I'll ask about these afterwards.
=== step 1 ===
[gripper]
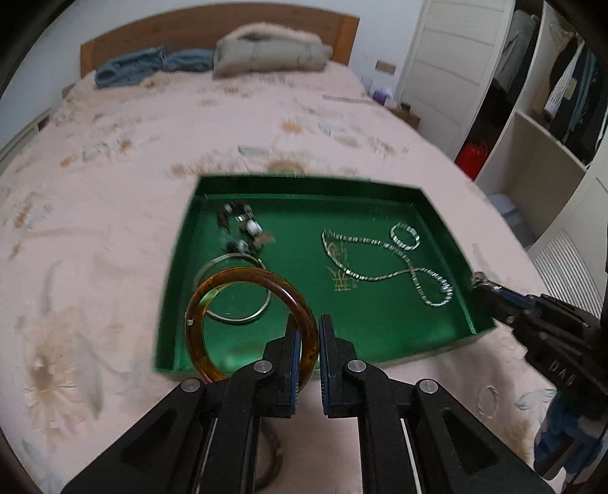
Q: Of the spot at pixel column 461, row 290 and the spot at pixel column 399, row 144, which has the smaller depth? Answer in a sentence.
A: The spot at pixel column 461, row 290 sits closer.
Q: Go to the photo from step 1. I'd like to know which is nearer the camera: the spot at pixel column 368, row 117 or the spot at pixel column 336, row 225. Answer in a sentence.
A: The spot at pixel column 336, row 225 is closer to the camera.
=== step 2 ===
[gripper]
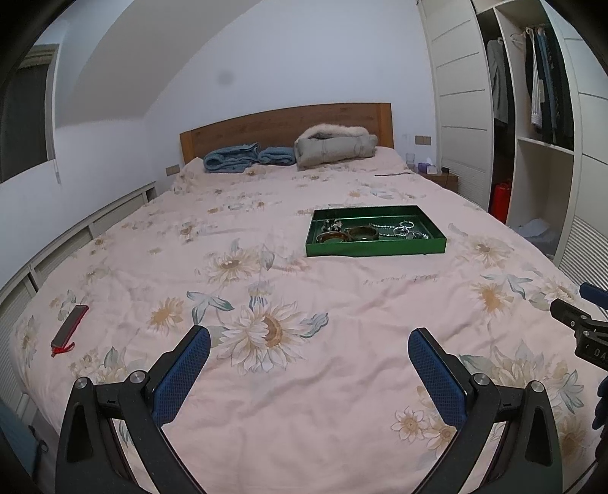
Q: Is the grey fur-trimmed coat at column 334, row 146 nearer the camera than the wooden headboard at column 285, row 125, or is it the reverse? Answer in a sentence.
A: The grey fur-trimmed coat is closer.
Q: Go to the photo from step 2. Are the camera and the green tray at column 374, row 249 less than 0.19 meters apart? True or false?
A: false
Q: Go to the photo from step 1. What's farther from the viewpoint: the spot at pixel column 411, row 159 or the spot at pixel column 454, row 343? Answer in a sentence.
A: The spot at pixel column 411, row 159 is the more distant one.
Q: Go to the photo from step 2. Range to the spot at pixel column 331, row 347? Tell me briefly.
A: Close to 0.281 meters.
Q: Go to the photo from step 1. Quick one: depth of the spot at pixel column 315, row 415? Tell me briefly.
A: About 0.140 meters.
